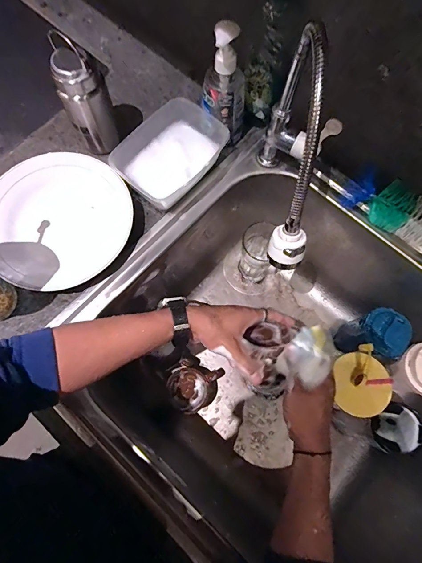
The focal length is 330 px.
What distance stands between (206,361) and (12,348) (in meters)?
0.442

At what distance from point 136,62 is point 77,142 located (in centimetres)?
20.8

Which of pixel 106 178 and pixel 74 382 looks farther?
pixel 106 178

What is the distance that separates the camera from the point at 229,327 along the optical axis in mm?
437

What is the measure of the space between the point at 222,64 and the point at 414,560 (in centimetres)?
71.6

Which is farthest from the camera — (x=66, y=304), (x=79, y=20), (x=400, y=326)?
(x=79, y=20)

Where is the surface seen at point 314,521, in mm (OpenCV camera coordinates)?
(109, 251, 342)

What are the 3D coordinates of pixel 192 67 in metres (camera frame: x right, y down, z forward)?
(-0.036, -0.410, 0.626)

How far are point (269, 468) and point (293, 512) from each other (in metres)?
0.325

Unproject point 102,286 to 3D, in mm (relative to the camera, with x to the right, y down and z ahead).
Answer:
(-167, 8, 499)

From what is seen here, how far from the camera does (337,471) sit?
643 millimetres

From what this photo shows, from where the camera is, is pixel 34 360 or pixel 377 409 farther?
pixel 377 409

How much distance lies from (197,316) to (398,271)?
0.471 meters

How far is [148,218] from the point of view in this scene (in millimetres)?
538

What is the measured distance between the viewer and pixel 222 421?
0.692 metres

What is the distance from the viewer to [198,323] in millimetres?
433

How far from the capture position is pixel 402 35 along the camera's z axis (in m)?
0.380

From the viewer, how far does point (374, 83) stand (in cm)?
43.7

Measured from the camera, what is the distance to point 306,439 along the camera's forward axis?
1.257ft

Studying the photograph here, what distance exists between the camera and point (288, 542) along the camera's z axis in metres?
0.344

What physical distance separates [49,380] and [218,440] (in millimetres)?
439

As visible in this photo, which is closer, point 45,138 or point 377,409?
point 377,409

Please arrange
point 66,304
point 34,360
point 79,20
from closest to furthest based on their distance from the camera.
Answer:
point 34,360
point 66,304
point 79,20
